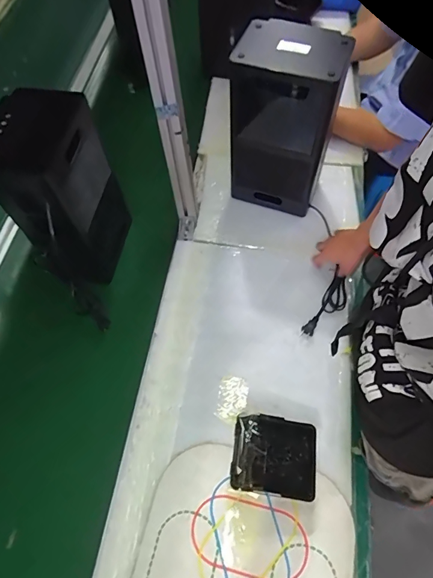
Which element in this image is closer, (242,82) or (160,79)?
(160,79)

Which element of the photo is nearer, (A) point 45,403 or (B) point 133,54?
(A) point 45,403

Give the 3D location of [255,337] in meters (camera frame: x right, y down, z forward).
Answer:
(0.080, 0.100, 0.822)

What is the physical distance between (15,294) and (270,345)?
0.53 m

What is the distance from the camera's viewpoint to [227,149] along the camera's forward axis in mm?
1041

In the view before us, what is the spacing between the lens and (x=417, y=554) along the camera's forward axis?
1.28m

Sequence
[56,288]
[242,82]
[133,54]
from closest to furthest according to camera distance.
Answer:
[242,82] → [56,288] → [133,54]

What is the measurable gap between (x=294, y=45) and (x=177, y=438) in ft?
2.38

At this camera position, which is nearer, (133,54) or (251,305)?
(251,305)

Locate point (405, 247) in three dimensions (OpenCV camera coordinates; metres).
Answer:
(0.161, -0.035, 0.339)

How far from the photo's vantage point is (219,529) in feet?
2.17

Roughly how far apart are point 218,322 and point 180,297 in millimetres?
97

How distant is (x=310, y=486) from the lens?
0.65 meters

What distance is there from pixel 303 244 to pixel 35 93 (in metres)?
0.61

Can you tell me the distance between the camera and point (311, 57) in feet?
2.24

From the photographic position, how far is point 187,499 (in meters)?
0.68

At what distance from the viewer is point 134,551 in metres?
0.65

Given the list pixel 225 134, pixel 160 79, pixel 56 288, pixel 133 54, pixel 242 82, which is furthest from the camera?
pixel 133 54

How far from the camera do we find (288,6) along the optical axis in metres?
1.24

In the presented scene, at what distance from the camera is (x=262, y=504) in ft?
2.21

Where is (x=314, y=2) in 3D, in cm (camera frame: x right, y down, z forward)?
(31.6, -91.8, 128.0)

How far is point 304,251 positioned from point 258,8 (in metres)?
0.64

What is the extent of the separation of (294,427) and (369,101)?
3.471 feet
